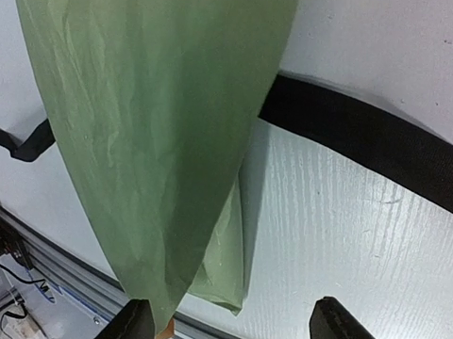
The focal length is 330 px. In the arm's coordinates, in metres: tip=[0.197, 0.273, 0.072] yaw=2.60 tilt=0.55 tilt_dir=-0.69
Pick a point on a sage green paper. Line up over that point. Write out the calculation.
Sage green paper: pixel (157, 24)
Where the gripper would land: (316, 204)
Gap right in the image ≈ -0.080 m
Gap up in the image ≈ 0.085 m
Image right, in the arm's axes = (cos(yaw), sin(yaw)) = (cos(2.60), sin(2.60)) = (-0.857, 0.516)
Image up, in the arm's axes = (-sin(yaw), cos(yaw)) = (-0.516, -0.857)
Move = gap right × image right + gap up × image up = -0.080 × (-0.857, 0.516) + 0.085 × (-0.516, -0.857) = (0.025, -0.114) m
Target = tip + move = (0.197, 0.273) + (0.025, -0.114) = (0.222, 0.159) m
Distance to move = √(0.025² + (-0.114)²) = 0.117 m
Lined up before moving (within 0.02 m)? 0.117 ≥ 0.02, so no
